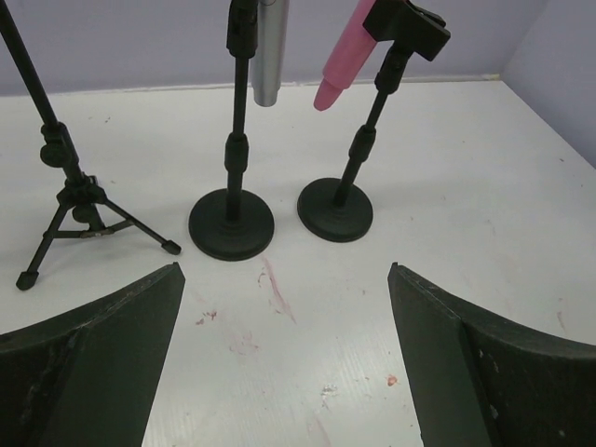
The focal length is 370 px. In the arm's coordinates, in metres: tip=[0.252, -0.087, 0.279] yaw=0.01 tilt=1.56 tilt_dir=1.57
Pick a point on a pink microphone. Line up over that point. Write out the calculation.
Pink microphone: pixel (355, 46)
Where the gripper would land: (243, 418)
Gap right in the image ~ 0.060 m
Gap up in the image ~ 0.250 m
Image right, in the arm's axes = (cos(yaw), sin(yaw)) = (cos(0.01), sin(0.01)) = (1.000, 0.010)
Image up, in the arm's axes = (-sin(yaw), cos(yaw)) = (-0.010, 1.000)
Move = gap right * image right + gap up * image up = 0.060 * (1.000, 0.010) + 0.250 * (-0.010, 1.000) = (0.057, 0.251) m
New position = tip + move = (0.252, -0.087) + (0.057, 0.251) = (0.309, 0.164) m
Length of the move = sqrt(0.057**2 + 0.251**2) = 0.257 m
Lined up already (within 0.02 m)? 0.257 >= 0.02, so no
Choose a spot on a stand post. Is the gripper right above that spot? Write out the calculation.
Stand post: pixel (230, 221)
Where the gripper would land: (243, 418)
Gap right in the image ~ -0.038 m
Gap up in the image ~ 0.221 m
Image right, in the arm's axes = (cos(yaw), sin(yaw)) = (cos(0.01), sin(0.01)) = (1.000, 0.010)
Image up, in the arm's axes = (-sin(yaw), cos(yaw)) = (-0.010, 1.000)
Move = gap right * image right + gap up * image up = -0.038 * (1.000, 0.010) + 0.221 * (-0.010, 1.000) = (-0.040, 0.221) m
New position = tip + move = (0.252, -0.087) + (-0.040, 0.221) = (0.212, 0.134) m
Length of the move = sqrt((-0.040)**2 + 0.221**2) = 0.225 m
Lined up (within 0.02 m)? 0.225 >= 0.02, so no
